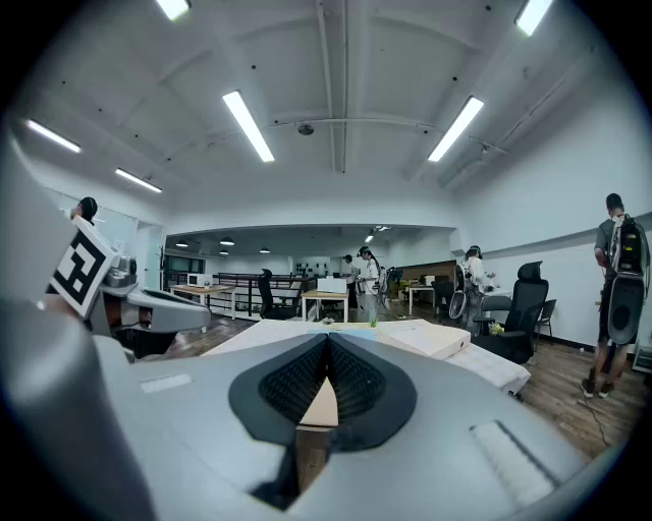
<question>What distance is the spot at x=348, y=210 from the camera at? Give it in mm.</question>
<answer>3048 millimeters</answer>
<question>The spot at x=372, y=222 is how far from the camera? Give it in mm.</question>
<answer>2987 millimeters</answer>
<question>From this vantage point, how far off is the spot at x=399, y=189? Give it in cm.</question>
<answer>300.1 centimeters</answer>
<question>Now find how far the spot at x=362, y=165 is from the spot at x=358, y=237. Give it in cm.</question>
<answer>244.0 centimeters</answer>
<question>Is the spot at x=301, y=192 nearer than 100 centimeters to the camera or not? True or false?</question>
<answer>false</answer>
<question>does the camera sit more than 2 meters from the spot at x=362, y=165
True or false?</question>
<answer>true</answer>
